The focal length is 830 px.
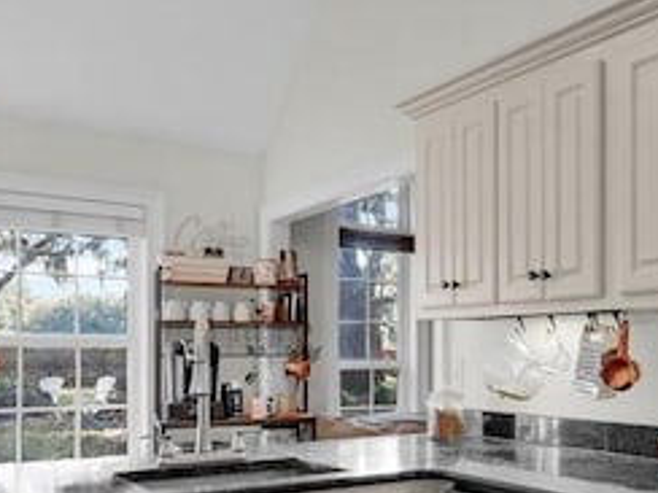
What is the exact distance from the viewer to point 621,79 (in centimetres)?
226

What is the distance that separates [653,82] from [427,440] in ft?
5.41

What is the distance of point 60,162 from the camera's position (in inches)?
203

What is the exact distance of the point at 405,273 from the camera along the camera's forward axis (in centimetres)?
613

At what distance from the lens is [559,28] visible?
242 centimetres

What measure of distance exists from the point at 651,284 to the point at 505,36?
5.12 ft

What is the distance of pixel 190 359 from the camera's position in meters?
2.87

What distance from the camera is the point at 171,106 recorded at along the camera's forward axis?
521 cm

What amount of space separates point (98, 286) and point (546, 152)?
343 centimetres

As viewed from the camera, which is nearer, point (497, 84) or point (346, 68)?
point (497, 84)

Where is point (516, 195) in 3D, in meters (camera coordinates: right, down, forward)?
(0.60, -0.17, 2.64)

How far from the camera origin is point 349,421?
16.6 feet

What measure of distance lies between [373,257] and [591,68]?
12.3ft

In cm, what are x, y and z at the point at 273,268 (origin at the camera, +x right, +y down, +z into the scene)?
(-29, 14, 516)

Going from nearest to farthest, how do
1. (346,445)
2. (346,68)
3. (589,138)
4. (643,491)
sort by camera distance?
1. (643,491)
2. (589,138)
3. (346,445)
4. (346,68)

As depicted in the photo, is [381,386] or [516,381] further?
[381,386]

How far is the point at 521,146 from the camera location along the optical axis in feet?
8.61

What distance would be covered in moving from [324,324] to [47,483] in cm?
356

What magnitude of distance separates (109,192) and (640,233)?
145 inches

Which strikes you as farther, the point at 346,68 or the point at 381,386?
the point at 381,386

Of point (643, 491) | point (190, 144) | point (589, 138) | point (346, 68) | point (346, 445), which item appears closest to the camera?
point (643, 491)

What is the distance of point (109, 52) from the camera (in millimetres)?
4842

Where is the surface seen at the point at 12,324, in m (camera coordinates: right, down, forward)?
(-1.66, 0.46, 5.03)
